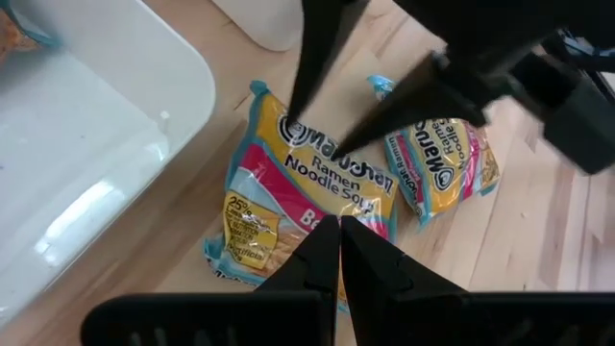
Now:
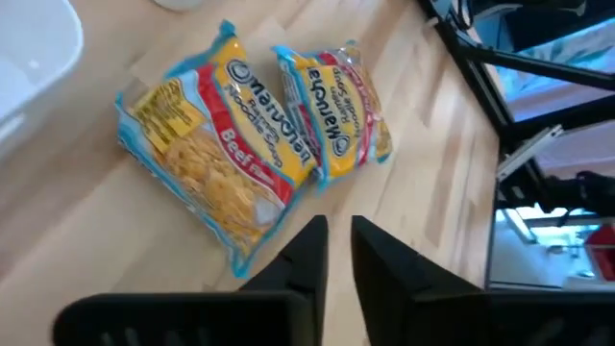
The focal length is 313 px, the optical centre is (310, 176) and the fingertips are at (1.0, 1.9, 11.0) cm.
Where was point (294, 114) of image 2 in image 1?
[391, 146]
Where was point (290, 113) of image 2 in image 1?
[387, 145]
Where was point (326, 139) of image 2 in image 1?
[427, 172]
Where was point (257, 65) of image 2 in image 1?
[351, 101]
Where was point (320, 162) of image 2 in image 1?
[421, 197]
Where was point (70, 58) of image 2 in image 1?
[208, 110]
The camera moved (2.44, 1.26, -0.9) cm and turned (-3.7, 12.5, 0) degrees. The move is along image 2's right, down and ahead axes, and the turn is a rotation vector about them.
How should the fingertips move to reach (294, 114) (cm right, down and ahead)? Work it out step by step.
In image 1: (391, 146)
Lens distortion: small
Corrected for the turn = (391, 146) rotated by (3.7, -12.5, 0) degrees = (321, 127)
Shift in x = 321 - 294 = 27 px
Pixels from centre = 321 - 310 = 11 px
Depth = (focal length * move right - pixels from centre * move ahead) / shift = (313 * 2.44 - 11 * (-0.9)) / 27 = (763.72 - (-9.9)) / 27 = 773.62 / 27 = 28.7 cm
Right of the camera = (x - centre x) * depth / focal length = (294 - 310) * 28.7 / 313 = -1.5 cm
Down from the camera = (y - centre y) * depth / focal length = (114 - 176) * 28.7 / 313 = -5.7 cm
Offset = (right, down, depth) - fingertips = (-1.5, -5.7, 28.7) - (1.0, 1.9, 11.0) = (-2.5, -7.6, 17.7) cm
Between the fingers? no
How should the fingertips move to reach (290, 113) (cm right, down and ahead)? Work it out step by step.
In image 1: (387, 145)
Lens distortion: small
Corrected for the turn = (387, 145) rotated by (3.7, -12.5, 0) degrees = (318, 126)
Shift in x = 318 - 290 = 28 px
Pixels from centre = 318 - 310 = 8 px
Depth = (focal length * move right - pixels from centre * move ahead) / shift = (313 * 2.44 - 8 * (-0.9)) / 28 = (763.72 - (-7.2)) / 28 = 770.92 / 28 = 27.5 cm
Right of the camera = (x - centre x) * depth / focal length = (290 - 310) * 27.5 / 313 = -1.8 cm
Down from the camera = (y - centre y) * depth / focal length = (113 - 176) * 27.5 / 313 = -5.5 cm
Offset = (right, down, depth) - fingertips = (-1.8, -5.5, 27.5) - (1.0, 1.9, 11.0) = (-2.8, -7.4, 16.5) cm
Between the fingers? no
